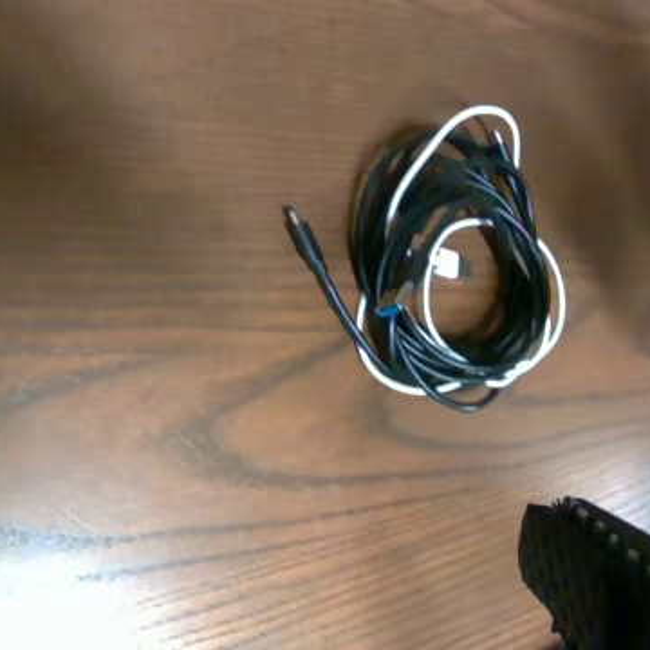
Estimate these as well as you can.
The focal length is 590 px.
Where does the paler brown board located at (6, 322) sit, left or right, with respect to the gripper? left
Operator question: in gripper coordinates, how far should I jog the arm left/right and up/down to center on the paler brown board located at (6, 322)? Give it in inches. left: 3.8 in, then down: 1.0 in
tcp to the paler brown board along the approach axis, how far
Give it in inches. 5.2 in
